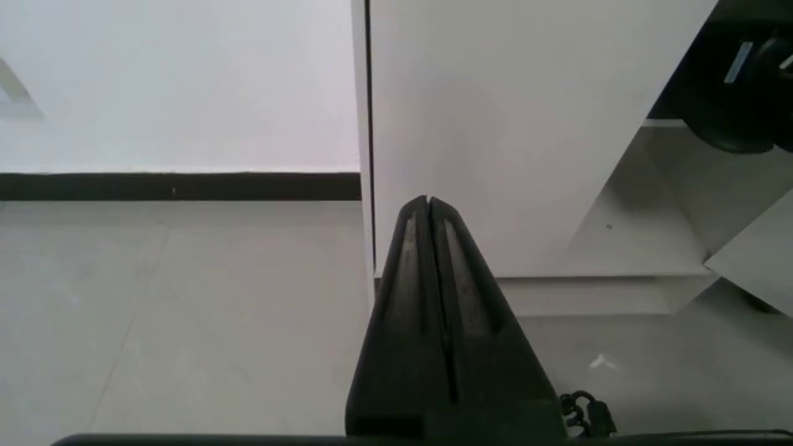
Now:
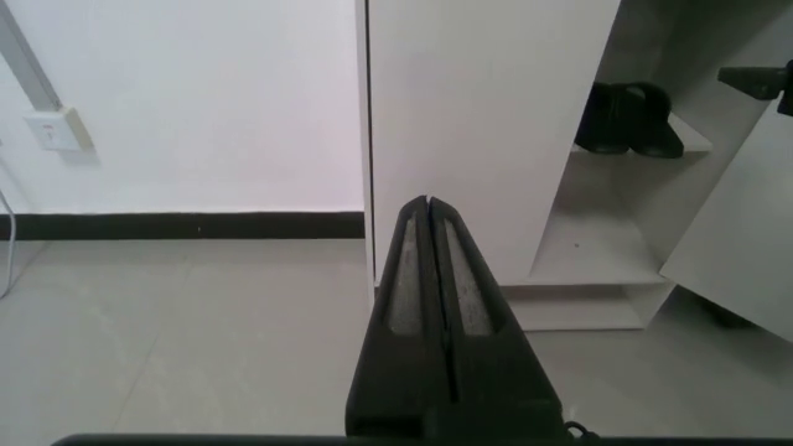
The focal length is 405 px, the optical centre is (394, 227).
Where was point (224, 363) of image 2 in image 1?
[208, 351]
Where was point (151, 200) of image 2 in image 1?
[114, 157]
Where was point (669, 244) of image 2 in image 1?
[726, 235]
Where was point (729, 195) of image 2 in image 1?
out of view
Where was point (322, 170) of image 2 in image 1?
[313, 125]
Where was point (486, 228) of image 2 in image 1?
[511, 219]
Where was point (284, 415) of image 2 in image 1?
[274, 412]
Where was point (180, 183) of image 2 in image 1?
[145, 139]
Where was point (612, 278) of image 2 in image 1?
[652, 270]
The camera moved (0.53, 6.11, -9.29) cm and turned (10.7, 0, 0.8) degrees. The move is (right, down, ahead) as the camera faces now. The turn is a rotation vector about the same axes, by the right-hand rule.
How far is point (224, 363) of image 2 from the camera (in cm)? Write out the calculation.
Match in image 1: (208, 351)
Lens distortion: small
Corrected for the turn = (208, 351) rotated by (-10.7, 0, -0.8) degrees = (195, 443)
Parallax in y = 443 - 363 = 80 px
Pixels from centre = 443 - 227 = 216 px
Depth = (focal length * move down - pixels from centre * move ahead) / parallax = (405 * 6.11 - 216 * (-9.29)) / 80 = (2474.55 - (-2006.64)) / 80 = 4481.19 / 80 = 56.0 cm
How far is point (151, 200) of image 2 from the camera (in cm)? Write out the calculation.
Match in image 1: (114, 157)
Lens distortion: small
Corrected for the turn = (114, 157) rotated by (-10.7, 0, -0.8) degrees = (117, 237)
Parallax in y = 237 - 200 = 37 px
Pixels from centre = 237 - 227 = 10 px
Depth = (focal length * move down - pixels from centre * move ahead) / parallax = (405 * 6.11 - 10 * (-9.29)) / 37 = (2474.55 - (-92.9)) / 37 = 2567.45 / 37 = 69.4 cm
